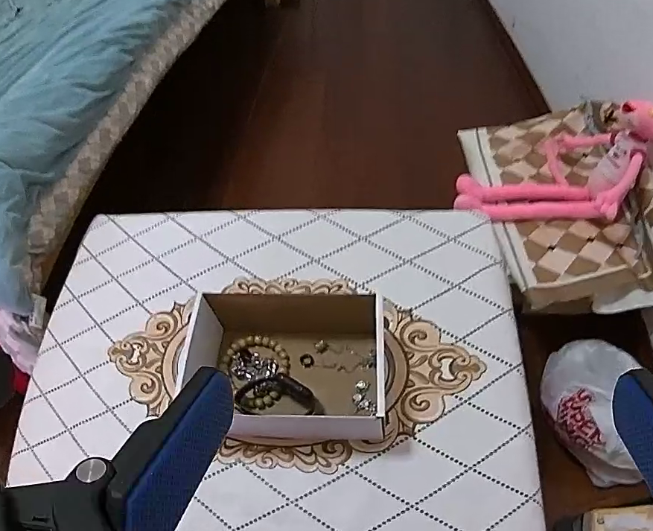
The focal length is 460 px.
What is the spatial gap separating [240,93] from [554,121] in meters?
1.125

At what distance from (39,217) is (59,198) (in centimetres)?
5.8

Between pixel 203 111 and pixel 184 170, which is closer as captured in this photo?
pixel 184 170

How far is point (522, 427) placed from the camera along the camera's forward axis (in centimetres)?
38.4

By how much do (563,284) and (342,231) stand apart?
1.406 feet

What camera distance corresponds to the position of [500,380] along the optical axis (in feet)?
1.362

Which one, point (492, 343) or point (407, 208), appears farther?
point (407, 208)

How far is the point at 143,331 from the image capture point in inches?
19.66

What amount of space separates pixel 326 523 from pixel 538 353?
0.662m

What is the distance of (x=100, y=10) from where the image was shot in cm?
86.8

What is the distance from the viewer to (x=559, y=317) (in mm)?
883

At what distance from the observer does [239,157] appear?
1.365 meters

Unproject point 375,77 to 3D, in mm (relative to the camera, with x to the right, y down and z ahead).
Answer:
(161, -687, 1578)

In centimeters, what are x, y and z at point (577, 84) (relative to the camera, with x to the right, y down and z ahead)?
(65.3, -48.7, 102.4)

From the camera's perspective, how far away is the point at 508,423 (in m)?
0.387

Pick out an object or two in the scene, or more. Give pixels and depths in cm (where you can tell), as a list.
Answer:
- blue duvet (1, 92)
- small table (351, 517): 35.9 cm
- pale bead bracelet (255, 347)
- shallow cardboard box (206, 323): 44.2 cm
- dark bracelet (277, 394)
- pink plush toy (614, 166): 71.5 cm

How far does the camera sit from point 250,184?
1.287 metres

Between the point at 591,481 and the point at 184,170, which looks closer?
the point at 591,481
